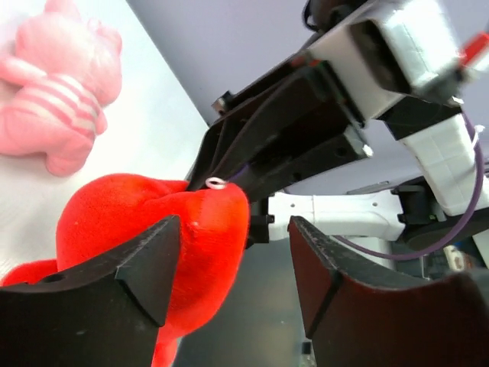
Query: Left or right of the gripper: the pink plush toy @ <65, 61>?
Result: Hmm, left.
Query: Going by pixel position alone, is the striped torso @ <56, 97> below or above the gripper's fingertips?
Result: In the image, the striped torso @ <56, 97> is above the gripper's fingertips.
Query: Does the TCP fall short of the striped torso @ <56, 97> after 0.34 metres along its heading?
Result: no
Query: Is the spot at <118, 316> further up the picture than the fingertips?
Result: No.
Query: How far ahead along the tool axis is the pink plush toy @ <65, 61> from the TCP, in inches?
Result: Around 8.7 inches forward.
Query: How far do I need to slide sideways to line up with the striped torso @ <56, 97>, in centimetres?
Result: 18.2 centimetres left.
